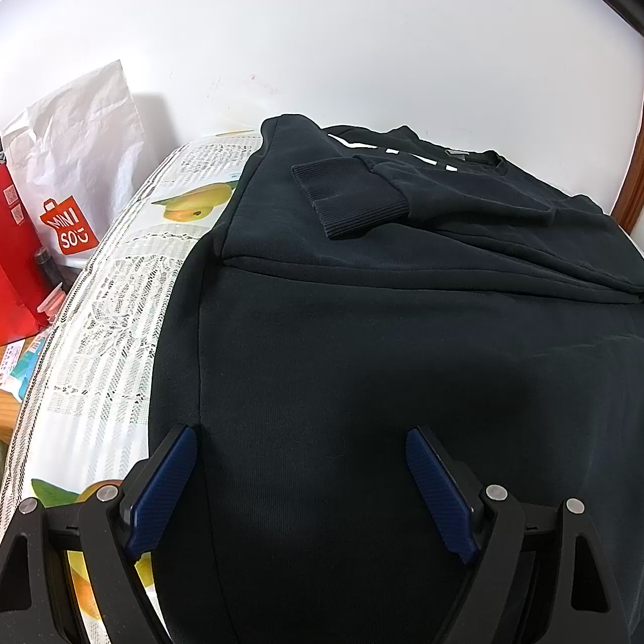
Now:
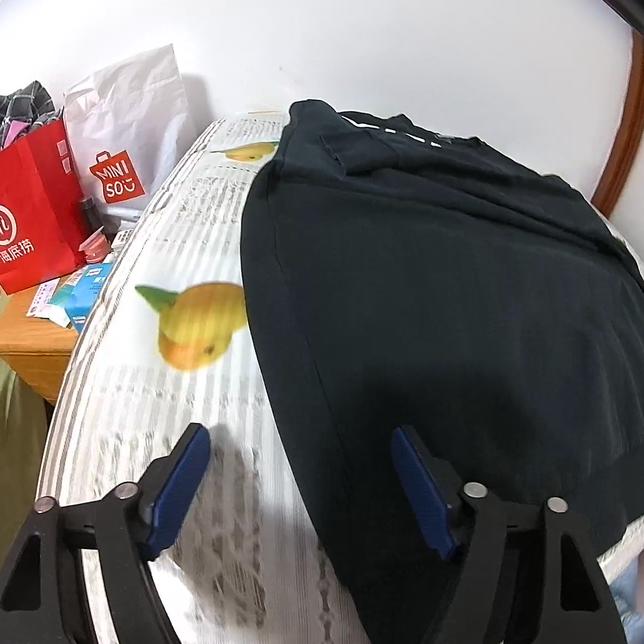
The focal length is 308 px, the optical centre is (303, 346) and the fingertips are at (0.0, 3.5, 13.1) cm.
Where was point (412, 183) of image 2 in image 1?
[427, 248]
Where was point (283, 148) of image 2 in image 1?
[237, 198]
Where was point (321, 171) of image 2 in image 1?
[285, 242]
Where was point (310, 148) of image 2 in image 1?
[279, 192]
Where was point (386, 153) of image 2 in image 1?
[388, 197]
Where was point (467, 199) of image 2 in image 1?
[504, 267]
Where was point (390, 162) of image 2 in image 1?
[394, 213]
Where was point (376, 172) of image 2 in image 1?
[372, 231]
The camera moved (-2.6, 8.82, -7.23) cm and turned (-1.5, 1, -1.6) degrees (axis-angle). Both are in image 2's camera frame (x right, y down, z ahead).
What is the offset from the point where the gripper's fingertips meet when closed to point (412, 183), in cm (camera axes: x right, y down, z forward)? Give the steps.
Same point in image 1: (427, 248)
Lens distortion: too large to triangulate
Depth ≈ 23.9 cm
Right of the camera ≈ 9.9 cm
Down from the camera ≈ -14.8 cm
Offset = (right, down, depth) - fingertips = (9.9, -14.8, 23.9) - (0.0, 3.5, 13.1) = (9.9, -18.3, 10.8) cm
Would closing now pinch that exact spot? no
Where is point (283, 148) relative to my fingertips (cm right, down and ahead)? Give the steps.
Same point in image 1: (237, 198)
Lens distortion: large, but it mostly cancels out here
Corrected for the turn = (237, 198) rotated by (1.5, -1, 1.6) degrees = (235, 185)
Disparity in x = 235 - 283 = -48 px
Pixels from centre = 235 - 303 = -68 px
Depth = (focal length × move right - pixels from centre × move ahead) / disparity = (308 × (-2.6) - (-68) × (-7.23)) / (-48) = (-800.8 - 491.64) / (-48) = -1292.44 / (-48) = 26.9 cm
Right of the camera ≈ -2.0 cm
Down from the camera ≈ -20.4 cm
Offset = (right, down, depth) - fingertips = (-2.0, -20.4, 26.9) - (0.0, 3.5, 13.1) = (-2.0, -23.9, 13.8) cm
Would closing now pinch that exact spot? no
